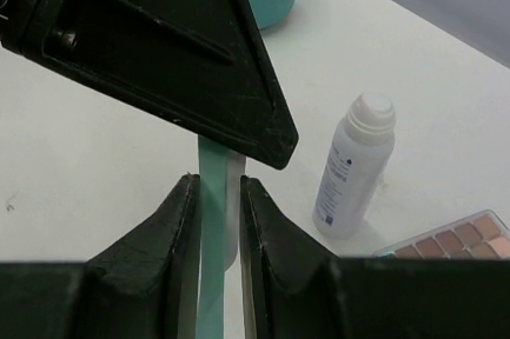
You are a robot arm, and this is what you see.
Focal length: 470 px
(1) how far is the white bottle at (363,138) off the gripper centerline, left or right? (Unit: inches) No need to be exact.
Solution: Something like 4 in right.
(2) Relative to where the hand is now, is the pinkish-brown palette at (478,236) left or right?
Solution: For the pinkish-brown palette at (478,236), it's right.
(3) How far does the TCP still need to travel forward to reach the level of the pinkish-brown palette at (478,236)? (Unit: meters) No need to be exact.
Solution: Roughly 0.11 m ahead of the tips.
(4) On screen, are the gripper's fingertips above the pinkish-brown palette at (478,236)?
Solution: Yes.
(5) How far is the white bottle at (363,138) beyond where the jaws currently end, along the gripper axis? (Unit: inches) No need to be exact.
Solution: 5 in.
